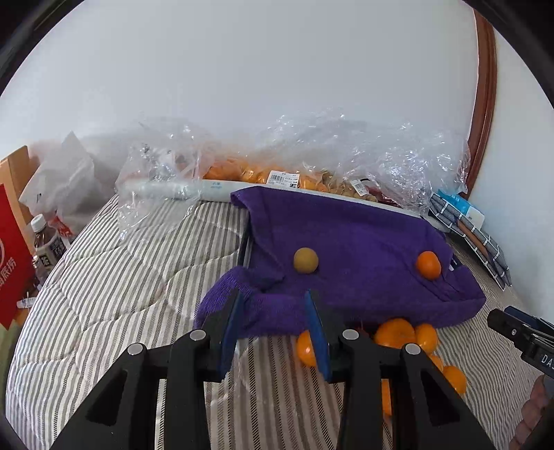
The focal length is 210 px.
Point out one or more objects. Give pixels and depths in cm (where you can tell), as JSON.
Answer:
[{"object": "small yellow-brown fruit", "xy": [305, 260], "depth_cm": 21.4}, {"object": "orange", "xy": [428, 264], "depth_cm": 22.4}, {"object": "red bag", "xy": [10, 256]}, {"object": "bottle", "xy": [47, 242]}, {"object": "purple towel", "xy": [350, 249], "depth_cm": 27.2}]

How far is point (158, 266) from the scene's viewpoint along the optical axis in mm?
208

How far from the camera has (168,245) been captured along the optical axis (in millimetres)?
235

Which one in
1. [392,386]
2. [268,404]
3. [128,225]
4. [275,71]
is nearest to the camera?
[392,386]

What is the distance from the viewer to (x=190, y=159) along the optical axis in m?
0.249

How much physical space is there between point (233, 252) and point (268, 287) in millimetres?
72

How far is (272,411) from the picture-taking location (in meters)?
0.113

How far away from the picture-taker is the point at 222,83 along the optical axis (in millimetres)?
345

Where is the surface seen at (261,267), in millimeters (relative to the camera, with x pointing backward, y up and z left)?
(-216, -28, 12)

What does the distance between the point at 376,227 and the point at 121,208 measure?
37.9 cm

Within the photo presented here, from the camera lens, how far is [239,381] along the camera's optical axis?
0.129m

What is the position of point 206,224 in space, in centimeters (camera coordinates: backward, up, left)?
(-28.3, 2.1, 9.2)

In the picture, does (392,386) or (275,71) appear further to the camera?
(275,71)

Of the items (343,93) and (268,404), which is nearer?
(268,404)

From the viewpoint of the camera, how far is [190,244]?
242 millimetres

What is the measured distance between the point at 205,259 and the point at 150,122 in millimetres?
198

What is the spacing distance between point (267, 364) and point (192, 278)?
0.112 m

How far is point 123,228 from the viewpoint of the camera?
20.9 cm
